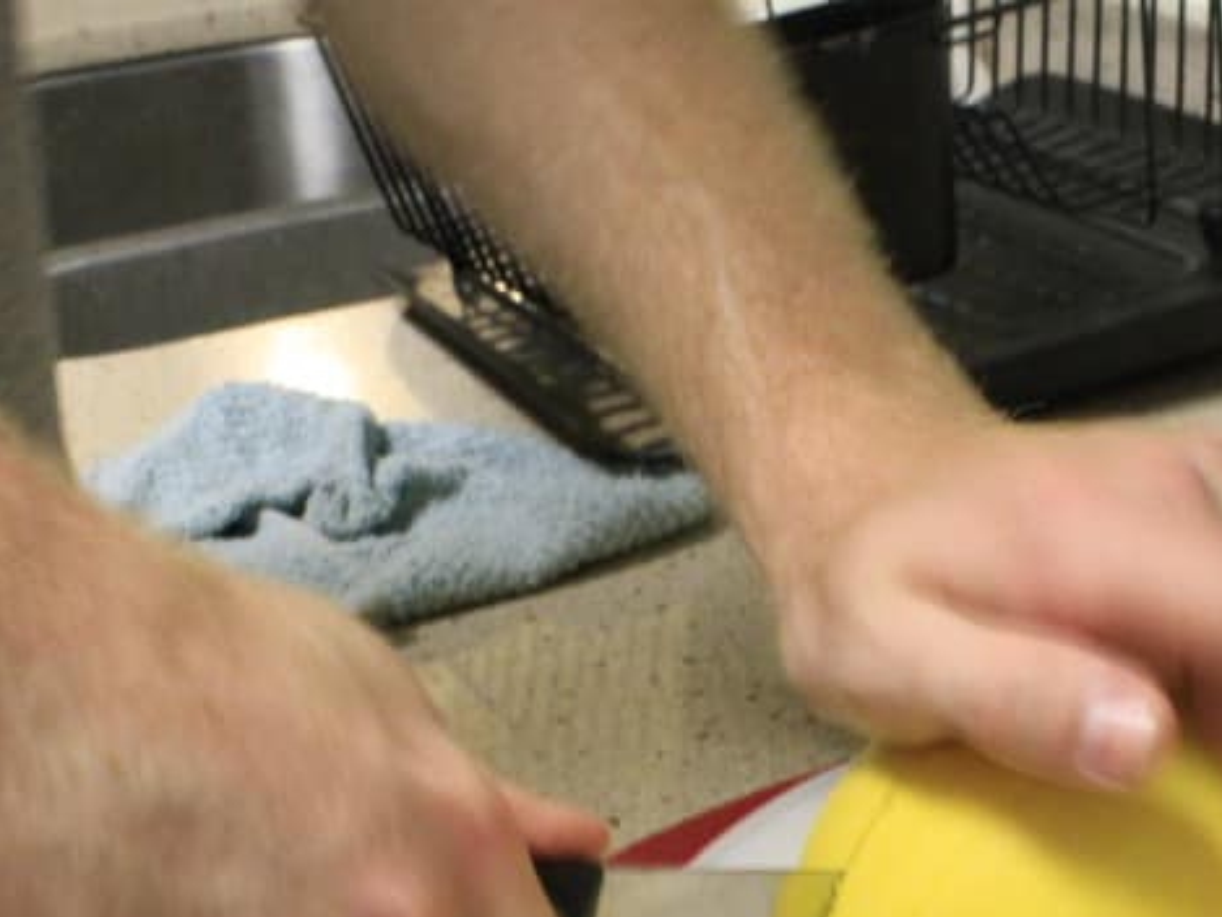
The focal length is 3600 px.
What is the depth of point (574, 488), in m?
1.323
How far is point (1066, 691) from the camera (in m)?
0.838
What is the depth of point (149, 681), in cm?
78.0
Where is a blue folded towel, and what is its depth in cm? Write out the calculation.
Pixel: (386, 501)
Endpoints: (92, 472), (696, 522)
Apparent span = √((696 - 92)² + (522 - 472)²) = 606 px
Physical span ≈ 22.0 cm
Depth = focal length × physical span / apparent span = 3600 × 22.0 / 606 = 130.7 cm
